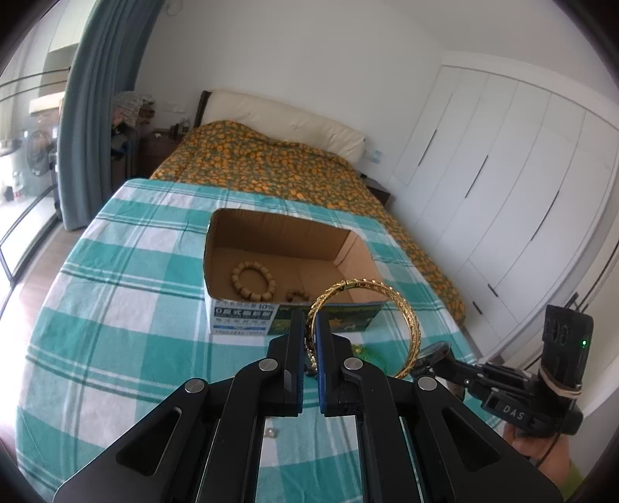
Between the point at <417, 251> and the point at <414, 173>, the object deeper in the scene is the point at <414, 173>.
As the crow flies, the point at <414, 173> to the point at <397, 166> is 0.34 meters.
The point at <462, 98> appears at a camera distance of 1.74 meters.
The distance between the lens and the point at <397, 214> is 2.72 meters.
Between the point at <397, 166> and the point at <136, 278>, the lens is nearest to the point at <136, 278>.
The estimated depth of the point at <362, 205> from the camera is 1.82 meters.
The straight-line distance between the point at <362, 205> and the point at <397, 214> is 1.12 meters.
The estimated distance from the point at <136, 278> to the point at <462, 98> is 2.98 meters.
